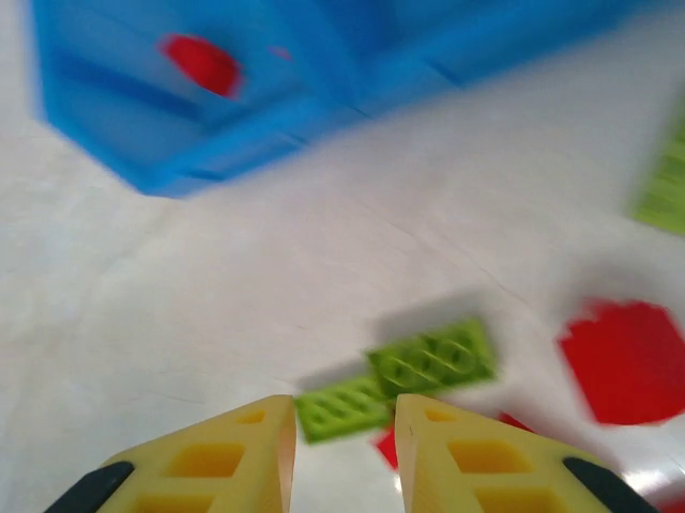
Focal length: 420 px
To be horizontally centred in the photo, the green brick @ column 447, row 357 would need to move left.
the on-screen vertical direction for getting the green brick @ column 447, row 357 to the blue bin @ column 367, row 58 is up
